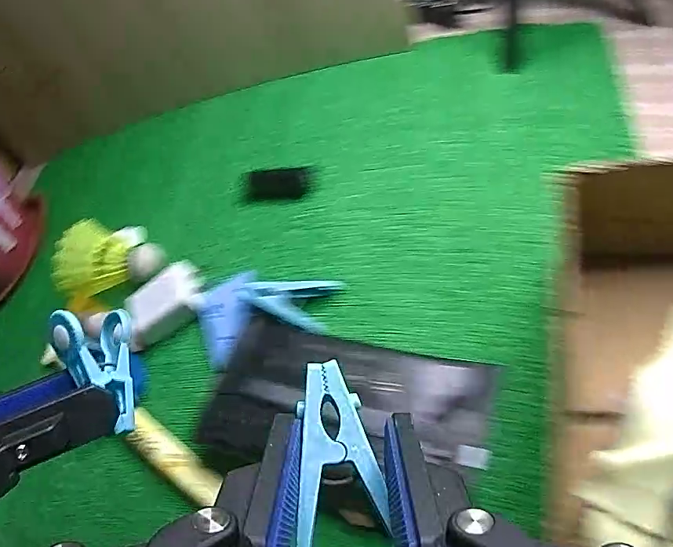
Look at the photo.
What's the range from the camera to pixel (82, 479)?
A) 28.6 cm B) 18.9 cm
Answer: A)
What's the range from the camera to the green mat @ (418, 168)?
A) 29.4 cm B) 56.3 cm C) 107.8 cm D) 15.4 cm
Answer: A)
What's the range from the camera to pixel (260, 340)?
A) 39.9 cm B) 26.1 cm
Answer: B)
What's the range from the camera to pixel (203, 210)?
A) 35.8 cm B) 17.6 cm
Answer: A)
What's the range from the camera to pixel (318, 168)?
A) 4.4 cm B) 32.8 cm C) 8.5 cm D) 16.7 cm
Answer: B)
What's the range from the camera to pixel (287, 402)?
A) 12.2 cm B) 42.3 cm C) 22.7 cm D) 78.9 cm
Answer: C)
